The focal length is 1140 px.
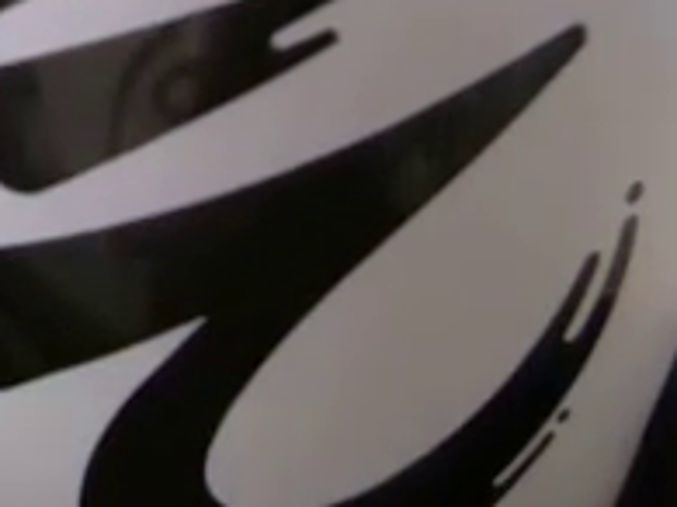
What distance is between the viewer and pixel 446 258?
0.066m

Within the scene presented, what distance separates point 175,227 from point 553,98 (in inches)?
0.84

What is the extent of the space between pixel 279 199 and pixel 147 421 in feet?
0.055

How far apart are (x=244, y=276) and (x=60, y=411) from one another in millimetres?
15

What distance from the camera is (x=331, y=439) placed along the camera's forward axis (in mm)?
71

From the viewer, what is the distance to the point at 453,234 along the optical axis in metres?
0.065

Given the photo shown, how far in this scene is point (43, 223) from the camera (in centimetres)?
6.1

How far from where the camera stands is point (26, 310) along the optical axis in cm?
6.5

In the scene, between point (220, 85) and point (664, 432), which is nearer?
point (220, 85)

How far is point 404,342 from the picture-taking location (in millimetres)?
68

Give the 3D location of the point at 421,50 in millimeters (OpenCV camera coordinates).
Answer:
(4, -10, 59)

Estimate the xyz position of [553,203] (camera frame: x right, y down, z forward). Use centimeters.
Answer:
(1.2, -0.3, 6.7)

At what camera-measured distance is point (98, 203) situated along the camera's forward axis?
0.061 metres

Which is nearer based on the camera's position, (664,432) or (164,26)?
(164,26)

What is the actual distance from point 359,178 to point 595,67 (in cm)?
1.4

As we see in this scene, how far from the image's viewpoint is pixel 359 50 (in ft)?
0.192

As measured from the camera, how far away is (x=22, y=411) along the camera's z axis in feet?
0.226

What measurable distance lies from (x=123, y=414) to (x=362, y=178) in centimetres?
2.1

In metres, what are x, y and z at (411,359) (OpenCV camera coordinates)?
(0.004, 0.006, 0.069)
